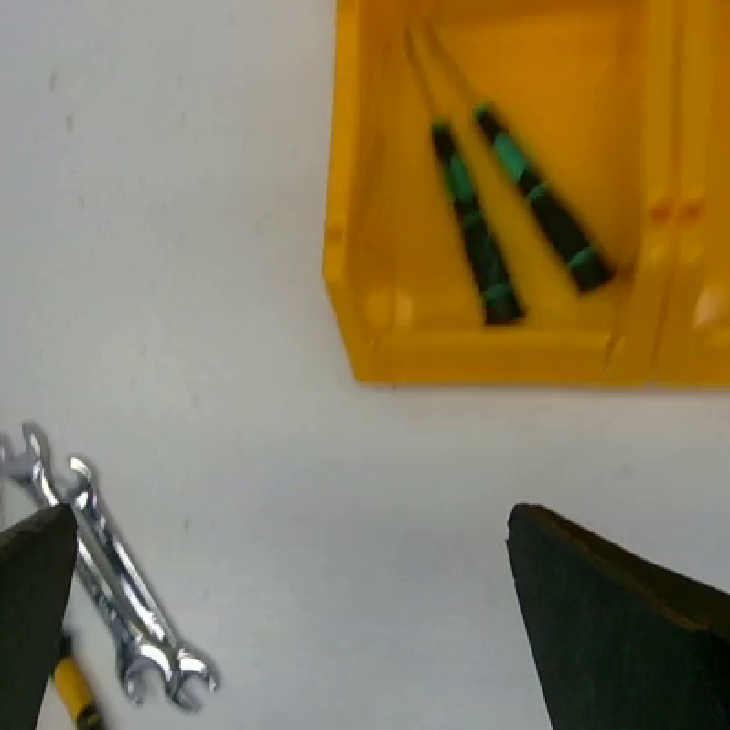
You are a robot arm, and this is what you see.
can u tell if the wrenches @ (116, 582) is left or right of gripper
Format: JSON

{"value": "left"}

How far does the arm still need to advance before the fingertips are even with the wrenches @ (116, 582)? Measure in cm. Format: JSON

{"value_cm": 10.5}

